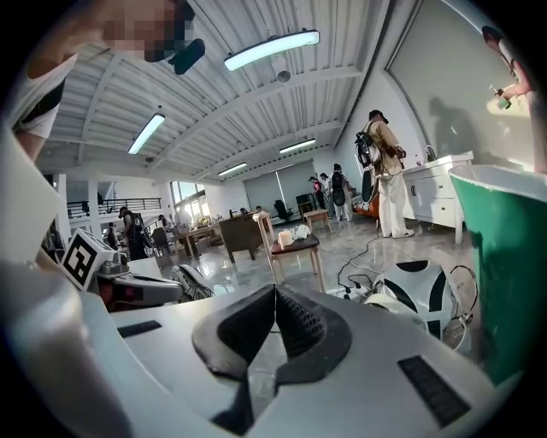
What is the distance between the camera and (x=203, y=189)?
13.457ft

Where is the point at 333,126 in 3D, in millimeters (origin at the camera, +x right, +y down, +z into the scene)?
(1748, -2801, 3191)

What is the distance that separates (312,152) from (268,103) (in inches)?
94.10

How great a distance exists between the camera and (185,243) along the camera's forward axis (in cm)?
309.5

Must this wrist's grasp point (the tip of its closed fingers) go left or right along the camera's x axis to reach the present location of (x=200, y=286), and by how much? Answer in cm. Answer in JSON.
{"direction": "left", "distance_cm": 67.0}

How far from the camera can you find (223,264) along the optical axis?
2.123 m

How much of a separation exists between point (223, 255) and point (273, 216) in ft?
7.044

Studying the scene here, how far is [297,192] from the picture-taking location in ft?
13.960

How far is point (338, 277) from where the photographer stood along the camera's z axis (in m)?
0.987

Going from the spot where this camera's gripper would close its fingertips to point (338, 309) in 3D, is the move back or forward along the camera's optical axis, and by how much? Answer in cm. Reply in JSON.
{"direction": "back", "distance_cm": 4.6}

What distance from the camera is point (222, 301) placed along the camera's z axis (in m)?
0.070

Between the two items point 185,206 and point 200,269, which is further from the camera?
point 185,206

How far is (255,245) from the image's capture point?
7.265 feet

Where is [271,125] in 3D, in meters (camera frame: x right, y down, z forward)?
(-0.105, -2.510, 2.999)

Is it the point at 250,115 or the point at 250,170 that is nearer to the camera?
the point at 250,115

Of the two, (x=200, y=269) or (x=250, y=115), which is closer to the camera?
(x=200, y=269)

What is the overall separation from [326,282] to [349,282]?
0.618 feet

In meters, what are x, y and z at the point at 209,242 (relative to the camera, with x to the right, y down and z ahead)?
(-2.511, 0.875, 4.622)

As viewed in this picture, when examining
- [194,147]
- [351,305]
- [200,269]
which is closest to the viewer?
[351,305]

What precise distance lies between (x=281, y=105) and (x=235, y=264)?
338.9 cm

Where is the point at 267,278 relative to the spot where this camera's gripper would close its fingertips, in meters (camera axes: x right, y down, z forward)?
(-0.082, 0.583, 1.224)

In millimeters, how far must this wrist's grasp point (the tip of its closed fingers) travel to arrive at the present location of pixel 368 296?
920

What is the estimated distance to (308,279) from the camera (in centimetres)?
111.2

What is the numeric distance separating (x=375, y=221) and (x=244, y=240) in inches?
99.10

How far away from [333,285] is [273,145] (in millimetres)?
4016

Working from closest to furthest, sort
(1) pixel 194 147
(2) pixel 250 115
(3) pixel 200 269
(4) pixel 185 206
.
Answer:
(3) pixel 200 269 → (2) pixel 250 115 → (1) pixel 194 147 → (4) pixel 185 206

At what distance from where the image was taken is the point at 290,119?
9.478 ft
